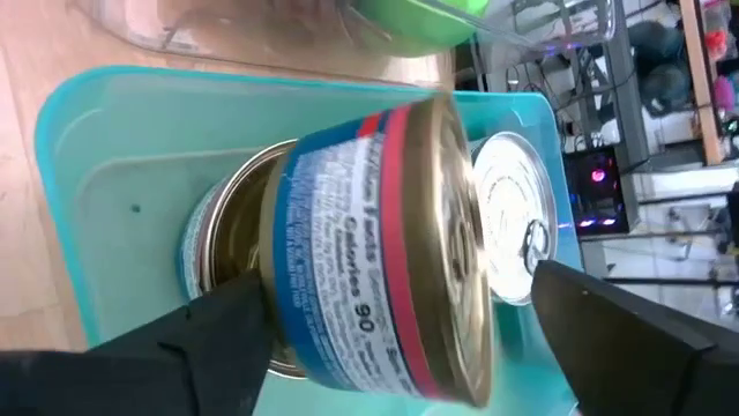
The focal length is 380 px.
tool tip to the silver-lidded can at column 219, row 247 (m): 0.06
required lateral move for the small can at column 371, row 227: left
